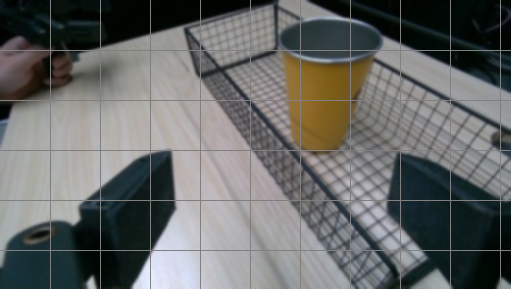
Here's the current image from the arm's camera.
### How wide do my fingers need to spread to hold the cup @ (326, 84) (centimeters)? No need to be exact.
7cm

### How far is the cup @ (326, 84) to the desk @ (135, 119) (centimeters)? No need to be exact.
26cm

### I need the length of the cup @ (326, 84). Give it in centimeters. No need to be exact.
12cm

